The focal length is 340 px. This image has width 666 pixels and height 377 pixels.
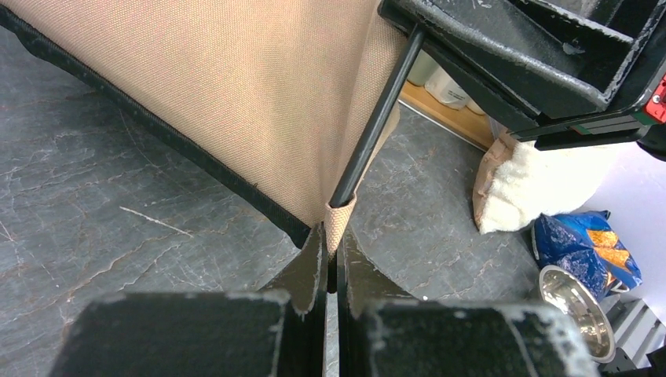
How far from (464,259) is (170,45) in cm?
45.6

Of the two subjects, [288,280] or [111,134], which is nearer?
[288,280]

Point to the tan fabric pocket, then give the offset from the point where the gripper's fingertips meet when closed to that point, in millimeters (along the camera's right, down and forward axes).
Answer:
(340, 218), offset (2, -8, -31)

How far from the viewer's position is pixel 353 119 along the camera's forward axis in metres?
0.125

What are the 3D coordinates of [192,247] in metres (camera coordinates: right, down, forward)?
(-0.137, 0.055, 0.318)

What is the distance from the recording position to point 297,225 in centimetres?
14.5

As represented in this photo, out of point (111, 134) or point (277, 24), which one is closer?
point (277, 24)

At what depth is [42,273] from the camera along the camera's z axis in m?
0.253

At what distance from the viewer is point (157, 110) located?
5.99 inches

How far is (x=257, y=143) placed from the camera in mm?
147

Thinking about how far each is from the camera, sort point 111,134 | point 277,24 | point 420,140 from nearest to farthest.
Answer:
point 277,24 → point 111,134 → point 420,140

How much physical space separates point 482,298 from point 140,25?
0.475 m

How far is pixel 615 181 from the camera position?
66.9 cm

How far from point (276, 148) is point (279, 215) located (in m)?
0.029

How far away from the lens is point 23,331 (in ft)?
0.759

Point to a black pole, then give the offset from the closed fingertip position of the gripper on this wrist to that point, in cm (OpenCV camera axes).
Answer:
(375, 126), offset (1.4, -4.0, -3.3)

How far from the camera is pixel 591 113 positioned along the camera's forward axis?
11.0 centimetres

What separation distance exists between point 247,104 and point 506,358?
0.457 feet

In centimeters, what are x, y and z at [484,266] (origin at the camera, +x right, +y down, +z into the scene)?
(21.6, 11.5, 50.0)
